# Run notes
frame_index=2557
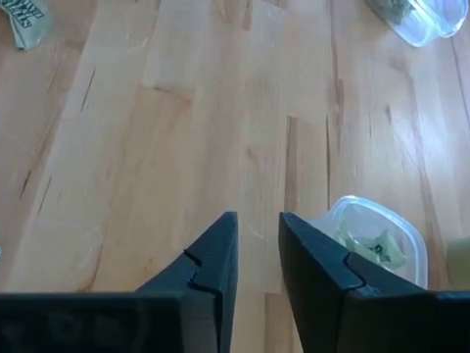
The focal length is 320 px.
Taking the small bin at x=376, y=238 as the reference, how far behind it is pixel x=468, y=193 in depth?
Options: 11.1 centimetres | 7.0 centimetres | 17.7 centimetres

11.1 centimetres

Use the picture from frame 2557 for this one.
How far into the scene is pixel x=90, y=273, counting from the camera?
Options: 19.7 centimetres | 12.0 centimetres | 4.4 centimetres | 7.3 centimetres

19.7 centimetres

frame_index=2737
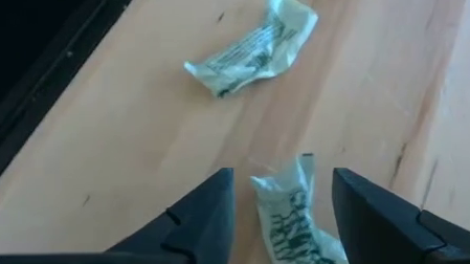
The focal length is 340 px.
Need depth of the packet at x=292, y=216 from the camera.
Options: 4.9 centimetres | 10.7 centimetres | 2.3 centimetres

10.7 centimetres

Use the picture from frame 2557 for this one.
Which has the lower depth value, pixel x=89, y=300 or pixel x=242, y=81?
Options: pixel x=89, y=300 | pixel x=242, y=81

pixel x=89, y=300

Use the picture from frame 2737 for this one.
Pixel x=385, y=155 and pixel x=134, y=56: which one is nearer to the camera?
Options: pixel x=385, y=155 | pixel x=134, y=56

pixel x=385, y=155

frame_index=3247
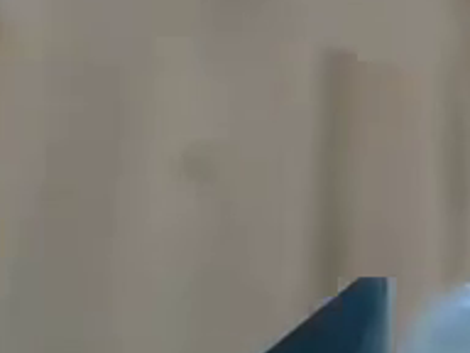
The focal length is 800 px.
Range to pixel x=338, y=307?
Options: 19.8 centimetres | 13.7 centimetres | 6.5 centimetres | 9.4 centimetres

9.4 centimetres

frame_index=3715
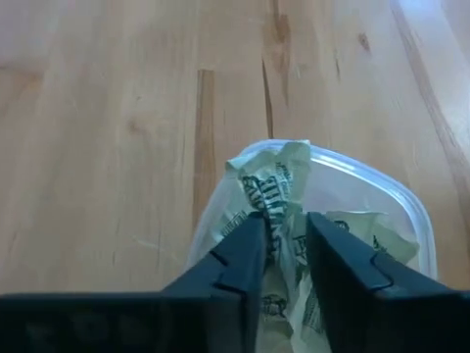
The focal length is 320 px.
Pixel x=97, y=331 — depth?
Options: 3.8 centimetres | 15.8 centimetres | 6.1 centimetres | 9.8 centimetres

3.8 centimetres

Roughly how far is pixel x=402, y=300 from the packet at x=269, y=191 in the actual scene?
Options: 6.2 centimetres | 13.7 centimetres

6.2 centimetres

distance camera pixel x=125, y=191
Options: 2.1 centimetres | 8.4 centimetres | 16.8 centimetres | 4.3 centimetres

16.8 centimetres

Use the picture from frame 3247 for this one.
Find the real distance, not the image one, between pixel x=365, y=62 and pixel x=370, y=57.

0.3 centimetres

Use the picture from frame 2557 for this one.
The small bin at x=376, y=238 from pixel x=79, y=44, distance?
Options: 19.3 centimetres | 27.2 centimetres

27.2 centimetres

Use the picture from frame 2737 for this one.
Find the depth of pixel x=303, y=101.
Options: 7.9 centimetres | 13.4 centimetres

13.4 centimetres

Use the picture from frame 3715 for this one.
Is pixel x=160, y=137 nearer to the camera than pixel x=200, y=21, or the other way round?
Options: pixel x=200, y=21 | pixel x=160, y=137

pixel x=160, y=137

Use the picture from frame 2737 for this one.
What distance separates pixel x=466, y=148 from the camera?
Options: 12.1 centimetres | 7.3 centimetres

12.1 centimetres

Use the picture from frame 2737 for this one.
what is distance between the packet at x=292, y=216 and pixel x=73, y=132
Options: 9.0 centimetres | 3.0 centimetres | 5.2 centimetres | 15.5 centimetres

9.0 centimetres

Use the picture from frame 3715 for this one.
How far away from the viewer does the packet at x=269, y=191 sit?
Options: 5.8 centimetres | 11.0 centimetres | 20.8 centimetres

11.0 centimetres

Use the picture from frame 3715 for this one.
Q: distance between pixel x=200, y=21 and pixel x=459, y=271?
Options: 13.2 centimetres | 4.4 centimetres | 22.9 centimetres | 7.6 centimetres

22.9 centimetres

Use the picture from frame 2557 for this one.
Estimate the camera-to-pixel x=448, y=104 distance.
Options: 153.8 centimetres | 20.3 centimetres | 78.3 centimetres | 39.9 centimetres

39.9 centimetres

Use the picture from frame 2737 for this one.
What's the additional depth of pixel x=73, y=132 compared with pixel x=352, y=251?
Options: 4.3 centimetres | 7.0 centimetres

4.3 centimetres

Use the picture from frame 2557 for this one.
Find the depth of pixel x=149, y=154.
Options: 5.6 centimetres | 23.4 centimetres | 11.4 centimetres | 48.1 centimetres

23.4 centimetres

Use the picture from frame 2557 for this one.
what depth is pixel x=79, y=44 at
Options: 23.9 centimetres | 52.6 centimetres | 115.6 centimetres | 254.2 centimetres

23.9 centimetres

